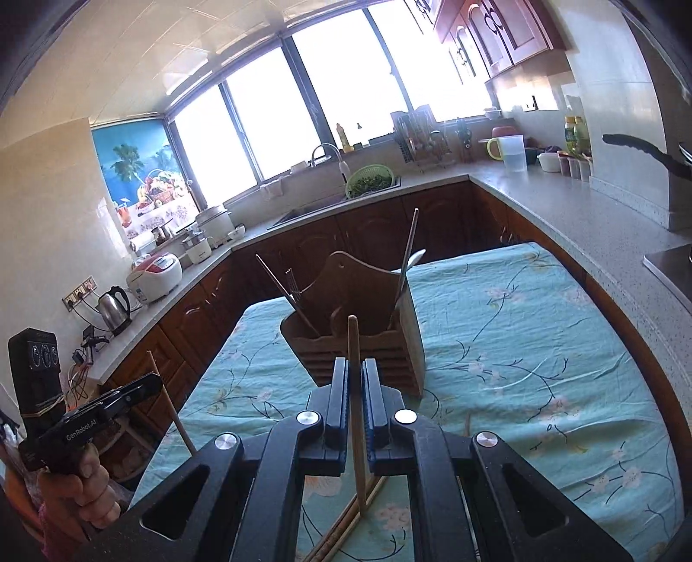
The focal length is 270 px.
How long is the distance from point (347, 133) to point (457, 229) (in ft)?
3.366

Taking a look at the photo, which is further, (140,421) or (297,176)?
(297,176)

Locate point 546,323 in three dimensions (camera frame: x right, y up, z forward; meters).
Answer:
(0.290, -0.040, 0.316)

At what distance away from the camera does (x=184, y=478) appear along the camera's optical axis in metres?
0.044

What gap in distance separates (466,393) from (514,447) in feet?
0.318

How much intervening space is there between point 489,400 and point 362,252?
120.4 centimetres

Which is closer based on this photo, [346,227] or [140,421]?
[140,421]

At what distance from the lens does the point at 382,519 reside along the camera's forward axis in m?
0.193

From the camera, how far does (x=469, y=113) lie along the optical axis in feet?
4.644

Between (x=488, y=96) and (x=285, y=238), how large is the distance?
1750mm

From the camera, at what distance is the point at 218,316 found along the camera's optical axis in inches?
52.85

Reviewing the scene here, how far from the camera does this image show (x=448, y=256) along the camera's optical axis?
1.333 meters

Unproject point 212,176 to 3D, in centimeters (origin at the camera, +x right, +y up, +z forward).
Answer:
(-126.0, 109.1, 200.2)

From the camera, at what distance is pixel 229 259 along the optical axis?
4.945ft

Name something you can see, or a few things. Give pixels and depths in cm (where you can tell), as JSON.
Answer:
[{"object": "wooden chopstick", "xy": [356, 346]}, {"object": "desk", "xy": [540, 346], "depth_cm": 29.1}]

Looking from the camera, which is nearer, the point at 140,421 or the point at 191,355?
the point at 140,421

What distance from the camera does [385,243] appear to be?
1361 millimetres

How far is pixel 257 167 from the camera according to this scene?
1.924m
